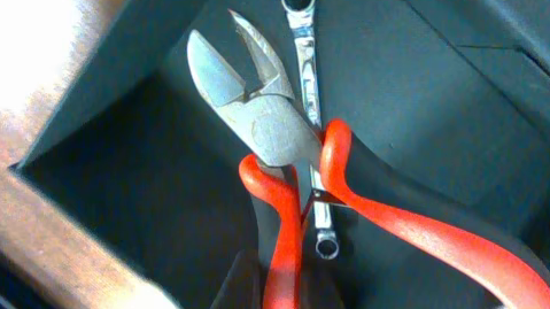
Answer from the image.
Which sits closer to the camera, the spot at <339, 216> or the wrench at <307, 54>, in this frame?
Should be the wrench at <307, 54>.
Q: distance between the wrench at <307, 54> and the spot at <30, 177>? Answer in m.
I'd say 0.150 m.
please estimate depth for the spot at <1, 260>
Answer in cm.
Around 30.9 cm.
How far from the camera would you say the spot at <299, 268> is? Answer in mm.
Somewhere near 80 mm.
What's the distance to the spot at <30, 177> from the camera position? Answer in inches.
The depth is 6.9 in.
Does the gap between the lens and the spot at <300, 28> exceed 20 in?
No.
